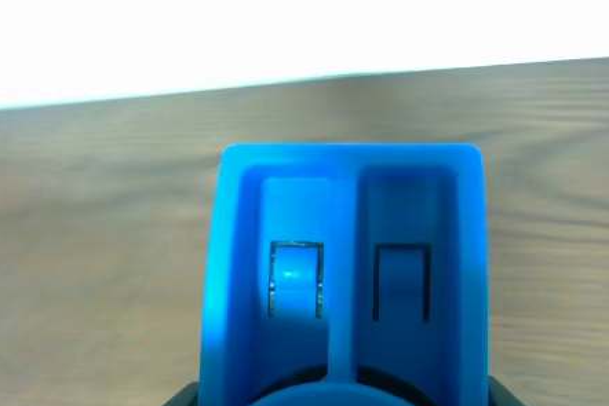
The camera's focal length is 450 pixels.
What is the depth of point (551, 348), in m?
0.29
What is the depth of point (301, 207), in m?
0.09
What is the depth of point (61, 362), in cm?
34.0
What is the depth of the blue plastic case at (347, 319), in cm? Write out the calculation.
True span ≈ 5.0 cm
Edge pixels: (204, 319), (487, 319)
Apparent span = 487 − 204 = 283 px
Depth = focal length × true span / apparent span = 450 × 5.0 / 283 = 8.0 cm
